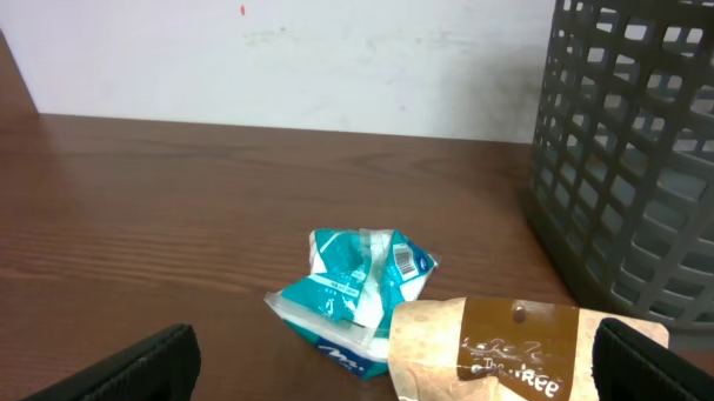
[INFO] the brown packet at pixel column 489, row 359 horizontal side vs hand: Right.
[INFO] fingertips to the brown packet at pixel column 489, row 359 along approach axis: 9.5 centimetres.
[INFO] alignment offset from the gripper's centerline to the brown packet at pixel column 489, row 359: Right: 6.7 centimetres, down: 10.6 centimetres.
